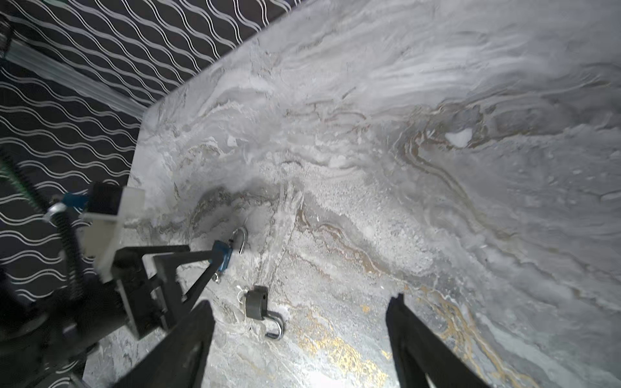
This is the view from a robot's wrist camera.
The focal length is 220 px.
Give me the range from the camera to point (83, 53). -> ~57.1 centimetres
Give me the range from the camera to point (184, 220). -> ~44.4 centimetres
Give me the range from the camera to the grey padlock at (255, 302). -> ~28.7 centimetres
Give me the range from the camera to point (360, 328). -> ~22.4 centimetres
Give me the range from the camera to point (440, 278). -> ~19.8 centimetres
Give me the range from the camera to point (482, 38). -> ~22.4 centimetres
